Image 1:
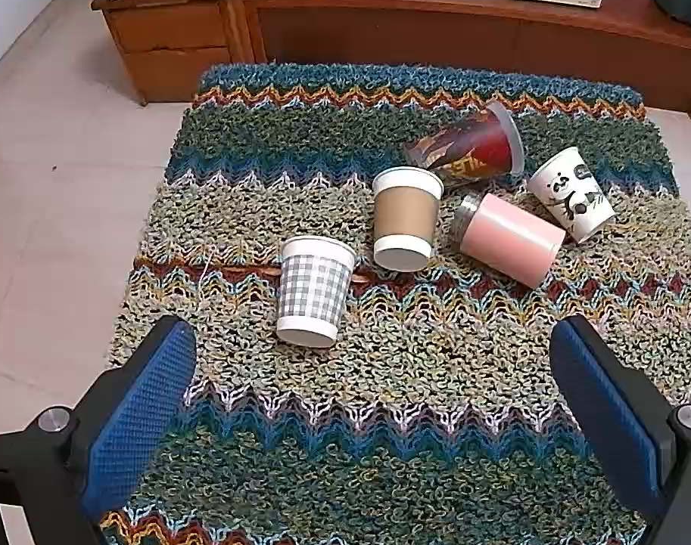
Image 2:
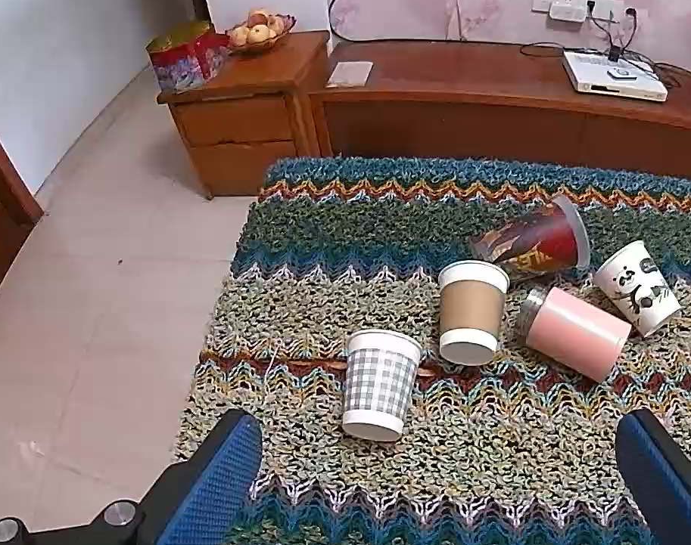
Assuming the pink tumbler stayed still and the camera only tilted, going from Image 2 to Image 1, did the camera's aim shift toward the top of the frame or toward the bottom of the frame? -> toward the bottom of the frame
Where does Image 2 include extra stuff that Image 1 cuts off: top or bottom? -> top
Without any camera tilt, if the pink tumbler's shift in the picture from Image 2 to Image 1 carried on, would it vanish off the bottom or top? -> top
